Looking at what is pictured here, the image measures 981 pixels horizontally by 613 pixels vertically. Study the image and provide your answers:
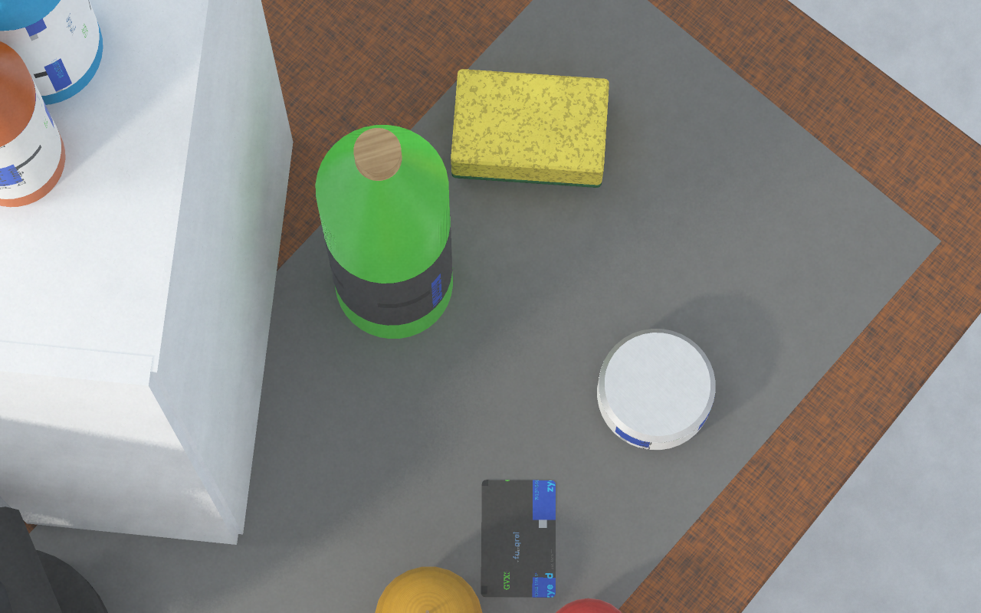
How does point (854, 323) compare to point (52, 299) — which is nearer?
point (52, 299)

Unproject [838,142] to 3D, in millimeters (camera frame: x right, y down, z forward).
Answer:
(263, -125, 1954)

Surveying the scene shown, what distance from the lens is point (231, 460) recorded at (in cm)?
175.8

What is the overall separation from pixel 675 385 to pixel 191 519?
1.187 ft

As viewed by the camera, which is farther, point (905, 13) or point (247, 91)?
point (905, 13)

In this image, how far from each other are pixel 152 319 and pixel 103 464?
0.253 meters

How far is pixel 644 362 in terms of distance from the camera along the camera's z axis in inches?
73.74

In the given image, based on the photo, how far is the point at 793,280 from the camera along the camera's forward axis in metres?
1.925

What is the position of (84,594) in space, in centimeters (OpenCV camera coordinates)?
(-28.8, 20.5, 182.9)

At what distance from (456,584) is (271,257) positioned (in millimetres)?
278

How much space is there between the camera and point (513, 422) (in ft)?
6.224

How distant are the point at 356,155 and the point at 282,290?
1.046ft

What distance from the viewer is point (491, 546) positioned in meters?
1.873

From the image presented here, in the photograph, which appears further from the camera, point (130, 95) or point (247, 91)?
point (247, 91)

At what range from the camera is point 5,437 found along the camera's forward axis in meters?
1.563

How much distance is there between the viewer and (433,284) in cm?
181.6

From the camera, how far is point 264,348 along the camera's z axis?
6.209 ft
